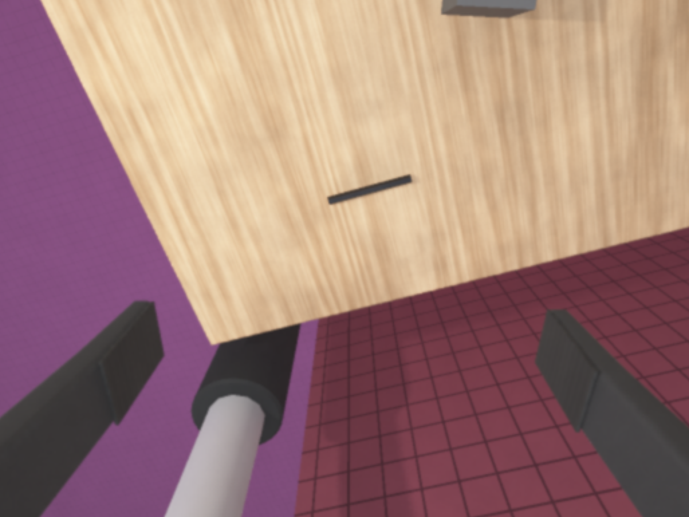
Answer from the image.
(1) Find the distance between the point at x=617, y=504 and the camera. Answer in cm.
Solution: approximately 43.9 cm
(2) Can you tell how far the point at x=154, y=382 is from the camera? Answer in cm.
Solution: approximately 137.3 cm
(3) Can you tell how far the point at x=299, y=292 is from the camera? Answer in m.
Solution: approximately 0.389 m
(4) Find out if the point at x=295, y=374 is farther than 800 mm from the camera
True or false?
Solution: true
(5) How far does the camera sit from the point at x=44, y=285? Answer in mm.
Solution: approximately 1231 mm
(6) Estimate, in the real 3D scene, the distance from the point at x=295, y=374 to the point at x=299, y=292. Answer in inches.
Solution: approximately 40.5 in
